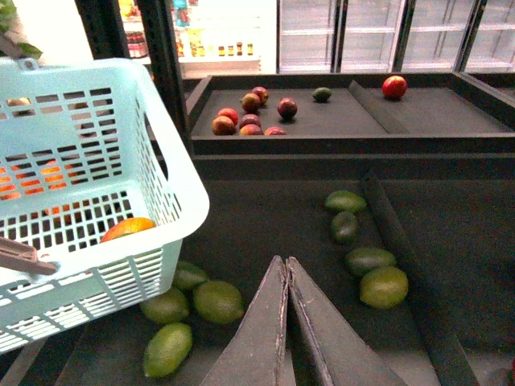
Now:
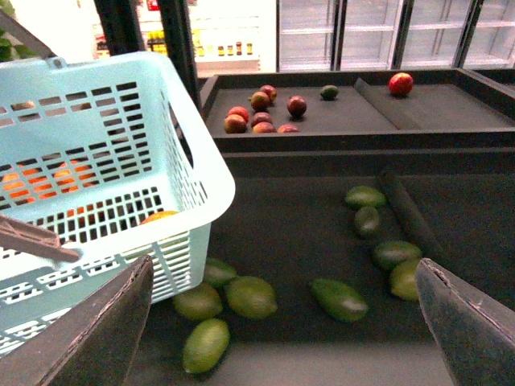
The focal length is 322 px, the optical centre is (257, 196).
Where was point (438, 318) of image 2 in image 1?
on the gripper
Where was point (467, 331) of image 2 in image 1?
on the gripper
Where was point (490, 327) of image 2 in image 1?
on the gripper
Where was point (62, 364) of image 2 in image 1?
on the gripper
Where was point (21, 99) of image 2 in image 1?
out of view
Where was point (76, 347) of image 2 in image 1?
on the gripper
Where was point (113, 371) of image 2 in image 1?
on the gripper
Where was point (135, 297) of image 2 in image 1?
on the gripper
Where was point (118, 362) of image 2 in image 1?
on the gripper
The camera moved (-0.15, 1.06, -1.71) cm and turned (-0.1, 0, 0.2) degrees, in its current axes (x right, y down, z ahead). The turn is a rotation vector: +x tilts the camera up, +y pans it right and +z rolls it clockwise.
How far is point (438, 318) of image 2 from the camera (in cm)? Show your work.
Same point in image 1: it moves with the camera, so can't triangulate
Depth ~ 8.8 cm
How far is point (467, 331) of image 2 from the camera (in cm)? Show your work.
Same point in image 1: it moves with the camera, so can't triangulate
Depth ~ 7.8 cm
